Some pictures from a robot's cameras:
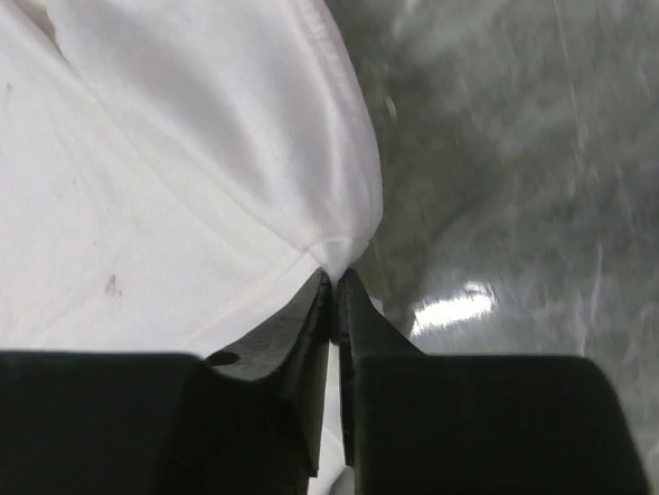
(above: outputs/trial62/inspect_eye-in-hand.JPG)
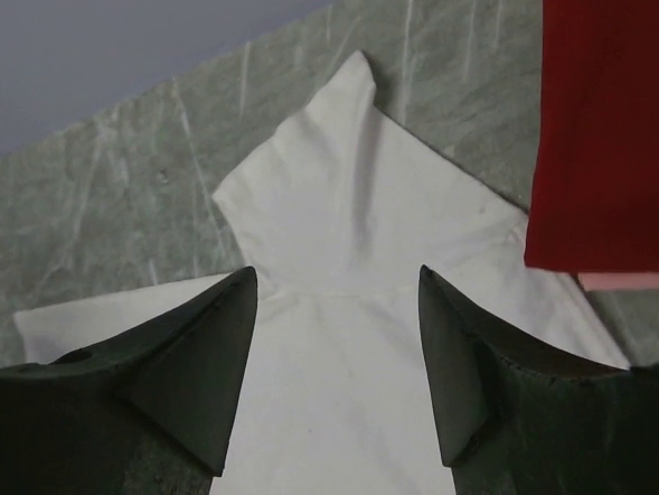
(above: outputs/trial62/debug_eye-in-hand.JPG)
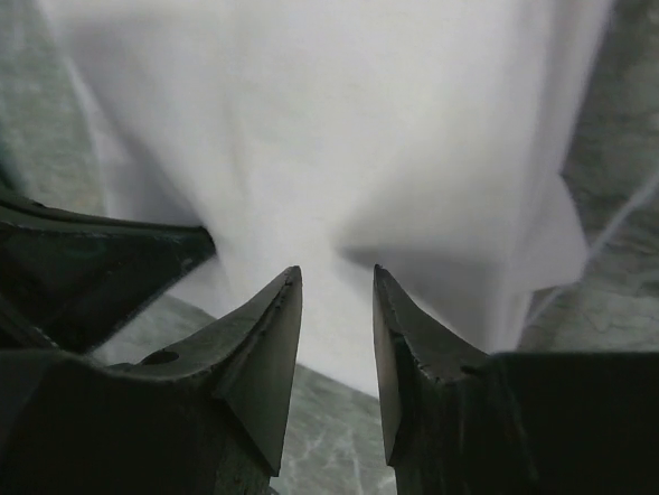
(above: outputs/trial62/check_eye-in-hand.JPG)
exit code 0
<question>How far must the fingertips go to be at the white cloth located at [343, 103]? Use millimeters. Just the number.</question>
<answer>60</answer>
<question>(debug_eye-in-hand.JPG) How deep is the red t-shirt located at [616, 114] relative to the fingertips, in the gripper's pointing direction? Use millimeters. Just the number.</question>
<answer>96</answer>
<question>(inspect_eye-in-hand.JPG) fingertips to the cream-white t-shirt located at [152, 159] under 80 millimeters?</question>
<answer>Nope</answer>
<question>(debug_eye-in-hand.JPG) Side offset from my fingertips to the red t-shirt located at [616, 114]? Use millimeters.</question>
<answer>right: 134</answer>
